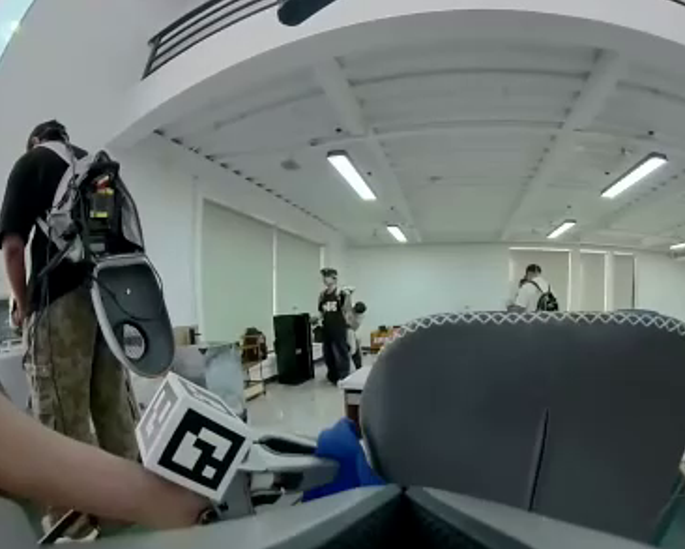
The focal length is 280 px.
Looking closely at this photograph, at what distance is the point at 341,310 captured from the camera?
3535 mm

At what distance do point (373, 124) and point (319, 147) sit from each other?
0.63 meters

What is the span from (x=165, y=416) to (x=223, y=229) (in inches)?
158.14

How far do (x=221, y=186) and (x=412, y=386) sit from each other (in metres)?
4.04

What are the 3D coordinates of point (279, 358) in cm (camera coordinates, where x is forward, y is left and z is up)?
(421.8, 98.5, -124.1)

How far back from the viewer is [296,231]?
5200 millimetres

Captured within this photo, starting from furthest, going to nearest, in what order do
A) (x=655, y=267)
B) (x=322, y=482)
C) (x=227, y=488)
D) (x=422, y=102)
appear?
(x=655, y=267) > (x=422, y=102) > (x=322, y=482) > (x=227, y=488)

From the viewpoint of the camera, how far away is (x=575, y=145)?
2.35m

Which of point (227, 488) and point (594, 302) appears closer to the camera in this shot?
point (227, 488)

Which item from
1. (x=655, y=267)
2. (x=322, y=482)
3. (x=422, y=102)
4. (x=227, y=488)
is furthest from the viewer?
(x=655, y=267)

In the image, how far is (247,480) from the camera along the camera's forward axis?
0.20 metres

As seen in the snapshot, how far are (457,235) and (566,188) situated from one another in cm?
203.1

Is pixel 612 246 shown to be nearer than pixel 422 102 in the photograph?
No

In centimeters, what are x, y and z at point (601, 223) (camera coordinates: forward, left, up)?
(383.5, -443.6, 120.1)

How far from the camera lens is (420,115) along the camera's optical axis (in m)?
2.51

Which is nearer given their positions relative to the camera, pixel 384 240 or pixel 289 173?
pixel 289 173

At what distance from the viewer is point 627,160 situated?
2.23 m

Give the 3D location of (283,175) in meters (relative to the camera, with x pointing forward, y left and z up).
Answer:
(3.922, 0.797, 1.331)

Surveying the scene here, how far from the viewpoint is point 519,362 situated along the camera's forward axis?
0.18 m

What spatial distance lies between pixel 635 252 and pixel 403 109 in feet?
16.91

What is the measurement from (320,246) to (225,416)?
18.537 feet

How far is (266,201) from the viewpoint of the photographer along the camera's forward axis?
452.8cm

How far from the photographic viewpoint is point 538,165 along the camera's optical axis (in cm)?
295.0
